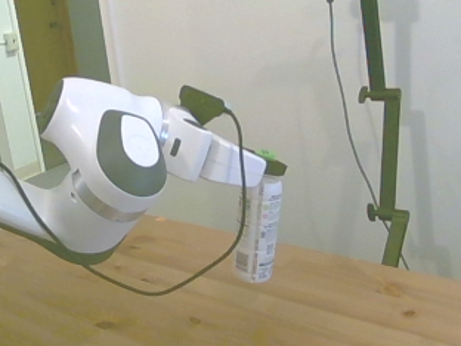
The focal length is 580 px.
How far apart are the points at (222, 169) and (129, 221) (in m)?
0.143
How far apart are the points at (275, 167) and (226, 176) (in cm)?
14.8
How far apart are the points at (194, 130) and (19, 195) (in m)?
0.223
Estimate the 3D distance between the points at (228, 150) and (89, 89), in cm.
17.2
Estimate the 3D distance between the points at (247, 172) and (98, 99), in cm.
19.8
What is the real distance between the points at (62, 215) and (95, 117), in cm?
10.5
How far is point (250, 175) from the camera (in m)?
0.684
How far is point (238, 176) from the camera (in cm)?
67.9
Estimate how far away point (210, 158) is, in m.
0.676
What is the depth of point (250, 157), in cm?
67.8
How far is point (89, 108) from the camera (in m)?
0.610
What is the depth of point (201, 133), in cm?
66.3
